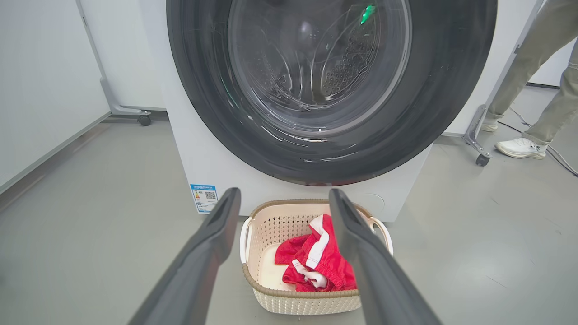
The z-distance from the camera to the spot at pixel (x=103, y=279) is 49.2 centimeters.
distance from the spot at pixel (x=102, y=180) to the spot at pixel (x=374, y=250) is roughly 97.2 centimeters
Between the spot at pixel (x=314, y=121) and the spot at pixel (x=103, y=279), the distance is 59.8 centimeters.
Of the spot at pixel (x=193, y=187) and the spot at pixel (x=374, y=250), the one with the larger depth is the spot at pixel (x=193, y=187).
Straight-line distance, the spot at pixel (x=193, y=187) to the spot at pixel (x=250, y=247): 24.3 centimeters.
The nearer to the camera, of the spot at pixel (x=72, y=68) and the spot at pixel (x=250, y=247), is the spot at pixel (x=250, y=247).
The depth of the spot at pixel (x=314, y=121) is 48.0 centimeters.
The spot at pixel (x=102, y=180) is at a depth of 76.3 centimeters.
